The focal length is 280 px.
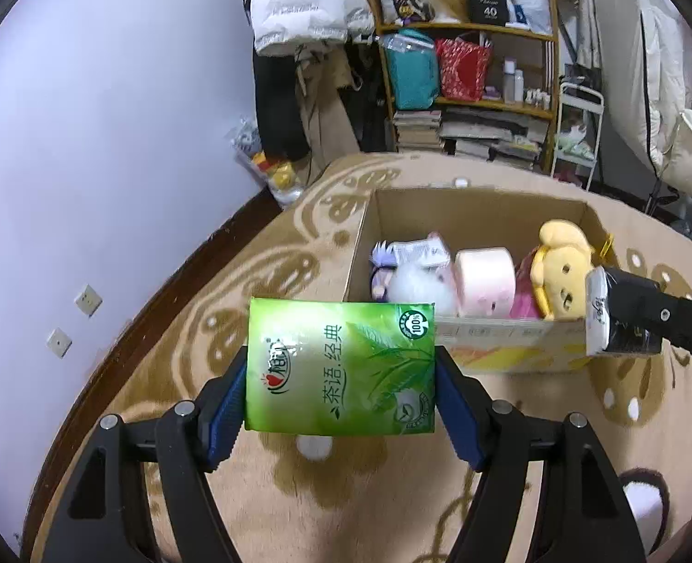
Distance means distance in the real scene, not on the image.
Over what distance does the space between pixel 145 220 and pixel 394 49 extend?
110.6 cm

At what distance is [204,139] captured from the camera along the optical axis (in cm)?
94.5

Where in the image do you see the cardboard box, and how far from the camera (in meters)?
(499, 344), 0.190 meters

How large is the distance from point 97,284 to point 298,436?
985 mm

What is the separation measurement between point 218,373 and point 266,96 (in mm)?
1004

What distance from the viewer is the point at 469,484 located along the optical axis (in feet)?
0.594

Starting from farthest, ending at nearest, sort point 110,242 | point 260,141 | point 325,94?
point 260,141 > point 325,94 > point 110,242

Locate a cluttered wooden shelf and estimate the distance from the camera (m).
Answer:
[476,81], 0.790 m

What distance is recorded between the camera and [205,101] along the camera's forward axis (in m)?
0.871

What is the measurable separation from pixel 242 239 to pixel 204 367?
1.064 metres

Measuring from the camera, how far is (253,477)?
208 millimetres

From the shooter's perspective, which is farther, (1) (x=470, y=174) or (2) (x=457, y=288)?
(1) (x=470, y=174)

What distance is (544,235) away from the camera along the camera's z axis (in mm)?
201

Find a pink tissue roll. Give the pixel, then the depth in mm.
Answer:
[485, 277], 226 mm

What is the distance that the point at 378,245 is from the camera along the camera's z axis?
28.7 cm

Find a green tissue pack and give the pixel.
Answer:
(340, 367)

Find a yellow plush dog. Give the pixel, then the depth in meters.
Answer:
(561,265), 0.190 meters

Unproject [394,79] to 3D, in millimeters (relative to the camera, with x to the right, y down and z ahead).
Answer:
(188, -767, 874)

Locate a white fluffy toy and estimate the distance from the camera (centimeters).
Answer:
(416,281), 21.3 centimeters

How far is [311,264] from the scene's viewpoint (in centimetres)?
38.2

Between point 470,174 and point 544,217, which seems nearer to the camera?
point 544,217

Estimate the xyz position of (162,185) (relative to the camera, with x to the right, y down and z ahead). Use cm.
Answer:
(-69.2, -35.9, 86.6)

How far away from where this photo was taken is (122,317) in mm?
843
